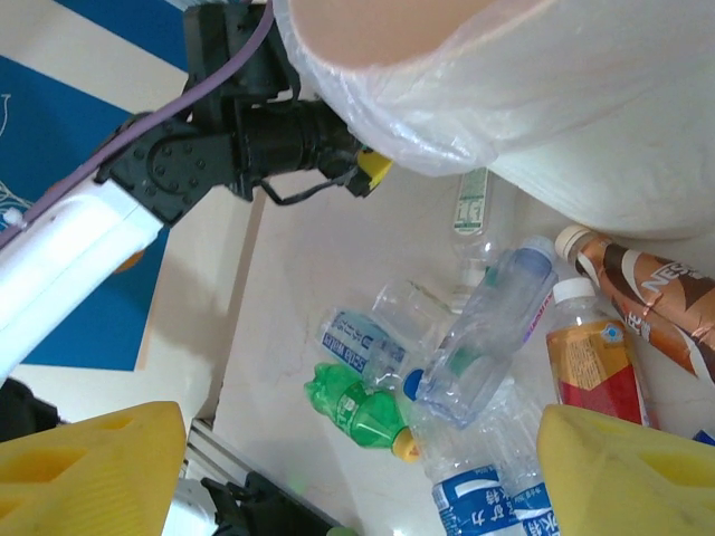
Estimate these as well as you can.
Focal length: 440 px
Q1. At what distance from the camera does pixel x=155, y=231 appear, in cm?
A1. 30.6 centimeters.

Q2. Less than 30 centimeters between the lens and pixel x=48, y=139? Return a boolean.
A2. False

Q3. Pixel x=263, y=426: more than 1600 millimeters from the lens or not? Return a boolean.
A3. False

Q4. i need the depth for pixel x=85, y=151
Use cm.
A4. 66.7 centimeters.

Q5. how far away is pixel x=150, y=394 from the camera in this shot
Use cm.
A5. 75.1 centimeters.

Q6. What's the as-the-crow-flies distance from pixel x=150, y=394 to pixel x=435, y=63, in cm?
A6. 76.7 centimeters.

